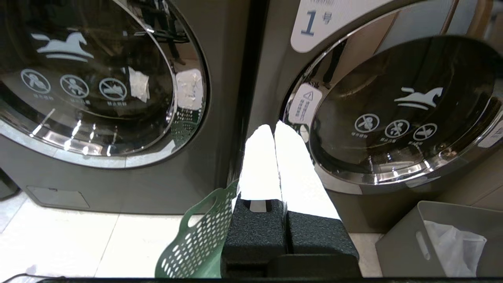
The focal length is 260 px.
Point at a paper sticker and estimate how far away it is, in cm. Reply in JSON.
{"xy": [308, 95], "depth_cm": 51.4}
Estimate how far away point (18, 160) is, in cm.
69.1
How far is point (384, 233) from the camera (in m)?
0.987
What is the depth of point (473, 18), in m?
0.405
